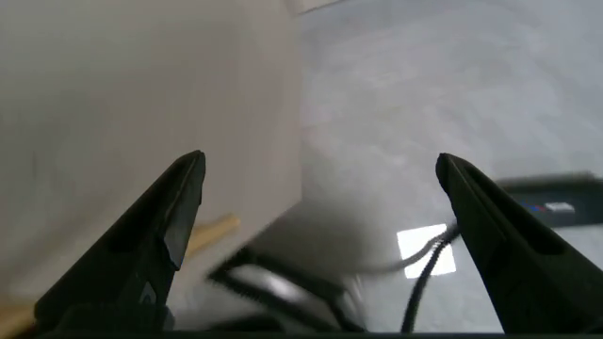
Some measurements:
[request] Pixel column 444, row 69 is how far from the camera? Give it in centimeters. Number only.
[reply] 71.9
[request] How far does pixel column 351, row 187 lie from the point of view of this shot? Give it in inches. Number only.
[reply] 29.7
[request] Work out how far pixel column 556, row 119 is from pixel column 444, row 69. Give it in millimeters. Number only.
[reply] 267
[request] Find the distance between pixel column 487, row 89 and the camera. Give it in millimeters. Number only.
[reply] 703
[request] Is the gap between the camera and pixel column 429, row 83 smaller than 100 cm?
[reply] yep
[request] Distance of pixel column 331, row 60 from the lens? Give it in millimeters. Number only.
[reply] 755
